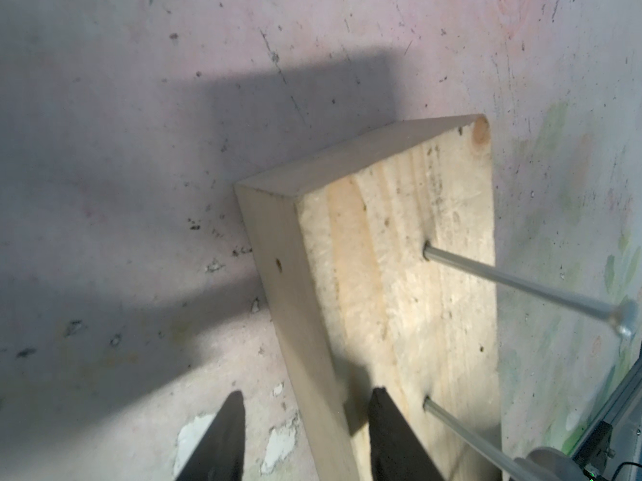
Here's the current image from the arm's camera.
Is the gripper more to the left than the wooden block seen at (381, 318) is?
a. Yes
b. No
a.
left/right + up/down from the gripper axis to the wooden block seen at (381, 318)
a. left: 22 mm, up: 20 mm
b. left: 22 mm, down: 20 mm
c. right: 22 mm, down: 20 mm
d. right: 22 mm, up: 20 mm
d.
